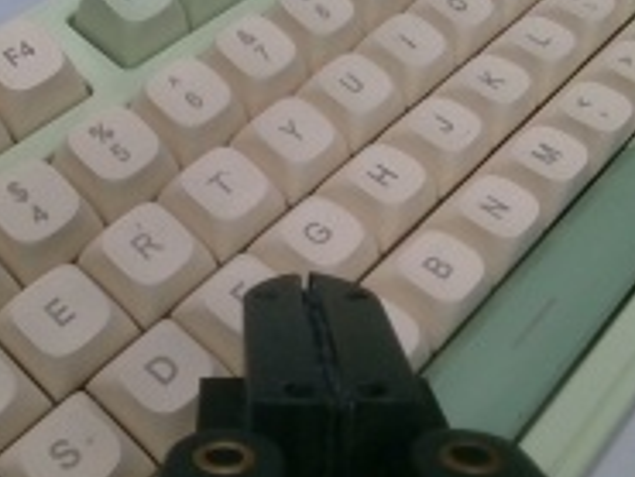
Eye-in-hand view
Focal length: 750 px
How far is the spot at pixel 293,132 from where the picture was taken (centimeters)? approximately 14.8 cm
Range to the spot at pixel 39,379 (centimeters)? approximately 11.2 cm
What's the camera's distance to the spot at pixel 331,293 (centimeters)? approximately 9.9 cm
Where along the depth axis is the spot at pixel 574,132, counting from the camera (centimeters)? approximately 16.2 cm
What's the z-distance of the spot at pixel 142,135 from the camera (centimeters)? approximately 13.7 cm
Let me know the depth of the spot at pixel 248,84. In centimeters, please. approximately 15.2 cm
Give me the depth of the spot at pixel 351,32. In centimeters, please. approximately 16.8 cm
